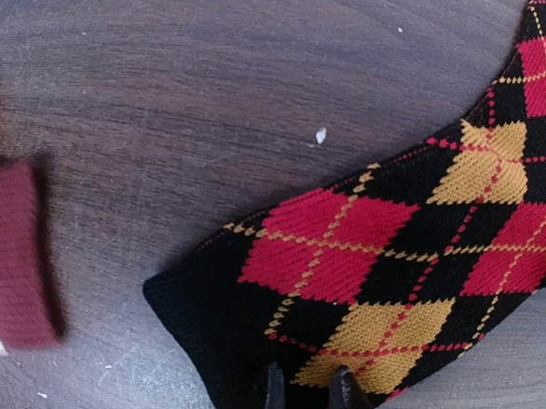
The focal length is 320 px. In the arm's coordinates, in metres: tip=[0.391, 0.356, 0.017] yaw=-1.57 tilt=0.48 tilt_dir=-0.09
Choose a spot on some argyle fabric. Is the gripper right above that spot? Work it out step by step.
Argyle fabric: at (381, 272)
Where the gripper would land: (307, 378)
Offset right in the picture ≈ 0.023 m
Offset up in the picture ≈ 0.035 m
Picture right, in the arm's axes = (cos(yaw), sin(yaw)) = (cos(-1.57), sin(-1.57)) = (0.001, -1.000)
Picture up, in the arm's axes = (-sin(yaw), cos(yaw)) = (1.000, 0.001)
Move = offset right × picture right + offset up × picture up = 0.023 × (0.001, -1.000) + 0.035 × (1.000, 0.001) = (0.035, -0.023) m
Target = tip + move = (0.391, 0.356) + (0.035, -0.023) = (0.426, 0.333) m
Length of the move = √(0.035² + (-0.023)²) = 0.042 m
Lined up (within 0.02 m)? 0.042 ≥ 0.02, so no
